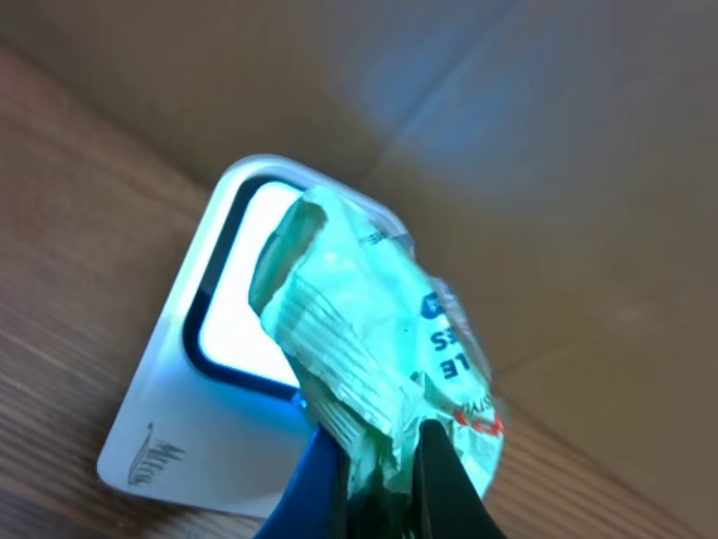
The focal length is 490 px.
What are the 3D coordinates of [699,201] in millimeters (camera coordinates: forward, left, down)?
(179, -134, -27)

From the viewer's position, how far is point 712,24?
141mm

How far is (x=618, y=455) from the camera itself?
0.309m

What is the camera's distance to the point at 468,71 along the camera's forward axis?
0.184 metres

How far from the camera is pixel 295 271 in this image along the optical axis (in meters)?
0.094

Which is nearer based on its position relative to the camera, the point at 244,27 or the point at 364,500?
the point at 364,500

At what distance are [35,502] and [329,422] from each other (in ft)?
0.518

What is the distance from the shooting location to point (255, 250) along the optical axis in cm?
17.6

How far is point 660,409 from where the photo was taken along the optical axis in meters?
0.268

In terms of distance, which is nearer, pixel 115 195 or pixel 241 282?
pixel 241 282

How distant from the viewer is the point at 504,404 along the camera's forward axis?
0.294 meters

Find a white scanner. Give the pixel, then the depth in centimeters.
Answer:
[169, 434], 15.8 centimeters

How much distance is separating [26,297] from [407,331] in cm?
18.5

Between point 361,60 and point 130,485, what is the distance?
0.601 feet

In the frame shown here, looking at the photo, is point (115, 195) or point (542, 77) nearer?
point (542, 77)

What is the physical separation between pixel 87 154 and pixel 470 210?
0.191 m

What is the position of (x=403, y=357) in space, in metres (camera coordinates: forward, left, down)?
(0.092, -0.009, 0.017)

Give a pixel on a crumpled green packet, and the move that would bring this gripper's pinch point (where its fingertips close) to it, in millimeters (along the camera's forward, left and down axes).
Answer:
(371, 345), offset (-5, 5, -20)

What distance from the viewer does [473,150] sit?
0.206 m
